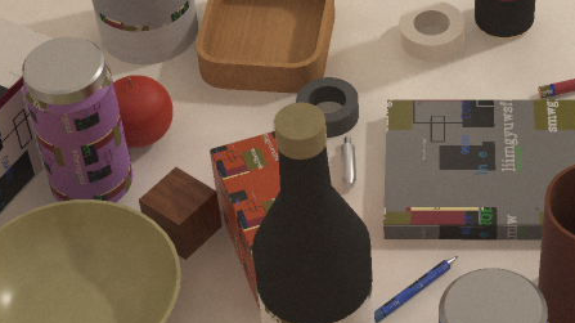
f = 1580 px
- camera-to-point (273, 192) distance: 1.20 m
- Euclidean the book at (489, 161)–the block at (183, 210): 0.25 m
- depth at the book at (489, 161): 1.28 m
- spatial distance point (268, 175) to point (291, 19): 0.26 m
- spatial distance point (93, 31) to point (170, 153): 0.17 m
